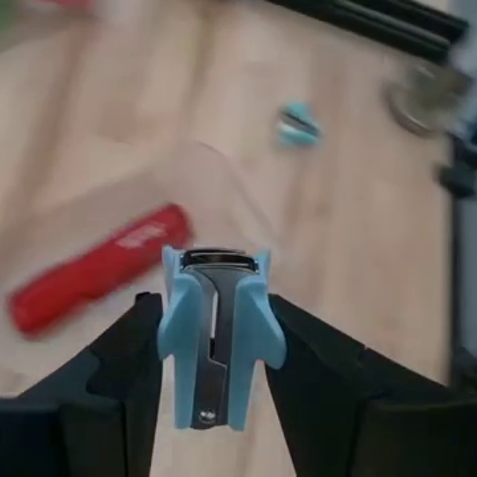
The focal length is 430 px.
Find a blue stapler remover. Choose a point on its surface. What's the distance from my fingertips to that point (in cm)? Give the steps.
Where the fingertips would meet: pixel (215, 317), depth ~ 11.0 cm
Blue stapler remover: pixel (220, 333), depth ~ 10.1 cm
Forward = object depth - fingertip depth = 10.1 - 11.0 = -0.9 cm
Right of the fingertips ~ 0.0 cm
Down from the fingertips ~ 0.2 cm
Total distance = sqrt(forward**2 + right**2 + down**2) = sqrt((-0.9)**2 + 0.0**2 + 0.2**2) = 0.9 cm
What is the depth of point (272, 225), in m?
0.45
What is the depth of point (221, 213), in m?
0.45
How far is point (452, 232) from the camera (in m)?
0.50
